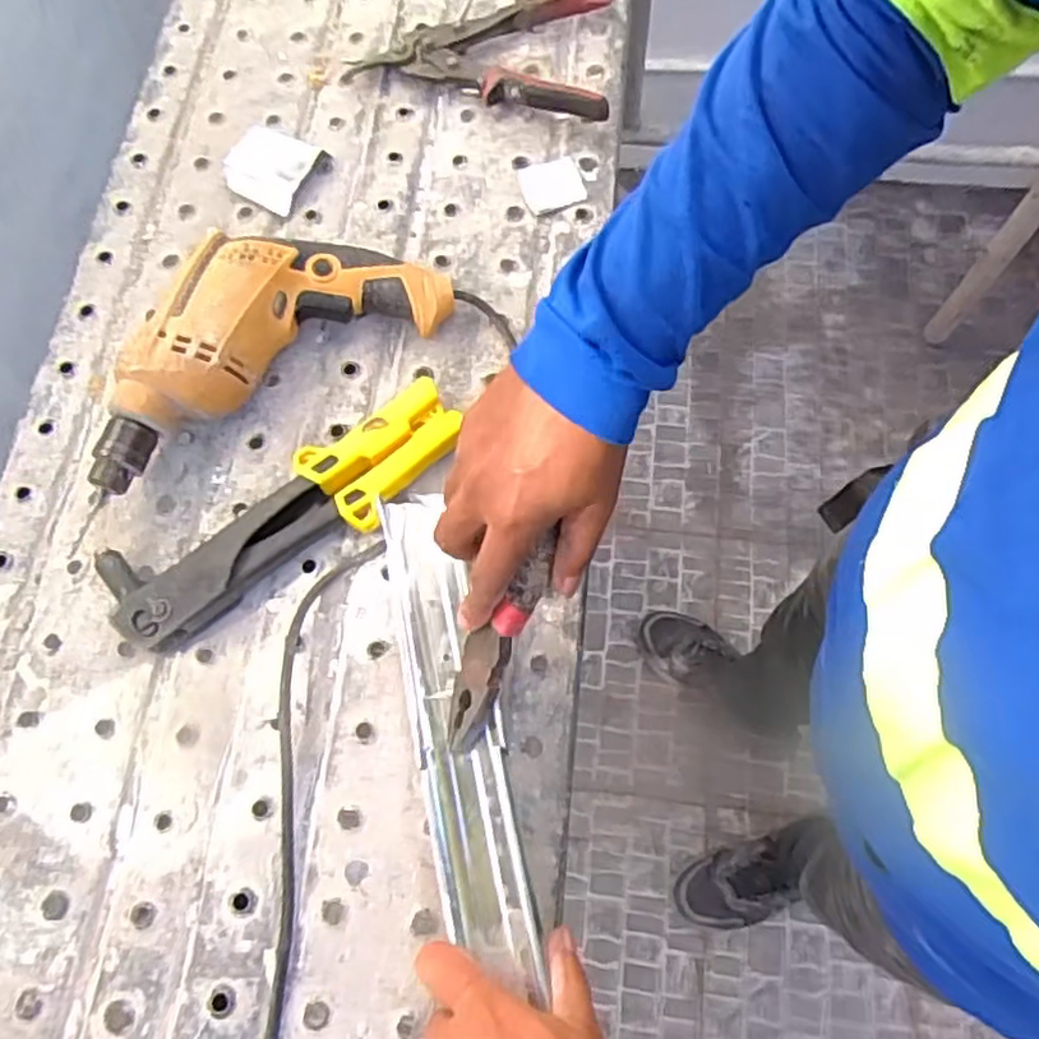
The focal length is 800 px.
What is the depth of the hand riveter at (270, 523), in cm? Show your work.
Edge pixels: (111, 616), (461, 423)
Real size: about 25.9 cm
Apparent size = sqrt((461 - 111)^2 + (616 - 423)^2) = 400 px
Depth = focal length * real size / apparent size = 800 * 25.9 / 400 = 51.8 cm
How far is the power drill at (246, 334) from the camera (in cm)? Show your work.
Edge pixels: (89, 472), (453, 284)
Real size: about 28.2 cm
Apparent size = sqrt((453 - 89)^2 + (472 - 284)^2) = 410 px
Depth = focal length * real size / apparent size = 800 * 28.2 / 410 = 55.0 cm
